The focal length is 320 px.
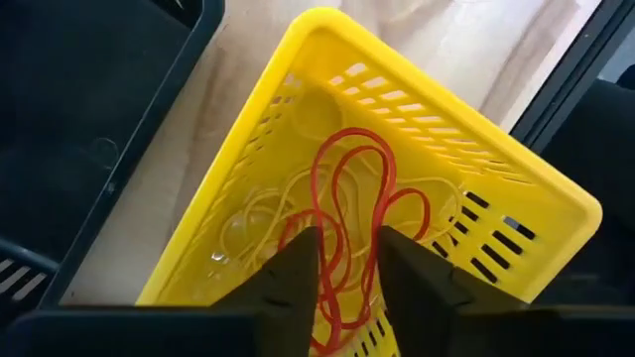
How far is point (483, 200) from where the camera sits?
0.455ft

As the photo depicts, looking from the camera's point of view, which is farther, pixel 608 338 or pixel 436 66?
pixel 436 66

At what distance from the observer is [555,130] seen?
0.482 ft

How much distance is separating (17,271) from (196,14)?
13.6 cm

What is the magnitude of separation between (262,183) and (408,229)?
0.236 ft

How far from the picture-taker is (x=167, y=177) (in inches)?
5.43

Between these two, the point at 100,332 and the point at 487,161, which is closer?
the point at 100,332

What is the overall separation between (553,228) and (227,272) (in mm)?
132

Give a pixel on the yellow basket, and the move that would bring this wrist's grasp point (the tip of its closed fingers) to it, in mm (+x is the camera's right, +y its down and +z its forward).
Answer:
[417,109], offset (19, -41, -13)

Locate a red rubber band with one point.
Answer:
[346,188]

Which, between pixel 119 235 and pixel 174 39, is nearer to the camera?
pixel 174 39

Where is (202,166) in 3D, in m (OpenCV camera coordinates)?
(-0.050, -0.007, 0.138)

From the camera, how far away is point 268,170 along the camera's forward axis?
0.454 feet

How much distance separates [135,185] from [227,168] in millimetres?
78

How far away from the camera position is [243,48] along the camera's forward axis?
12.4 centimetres

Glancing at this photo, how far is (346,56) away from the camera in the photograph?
86 mm

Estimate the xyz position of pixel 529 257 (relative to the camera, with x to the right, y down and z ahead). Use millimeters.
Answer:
(71, 26, 109)

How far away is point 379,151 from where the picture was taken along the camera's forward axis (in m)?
0.139

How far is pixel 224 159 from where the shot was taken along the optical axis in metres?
0.083
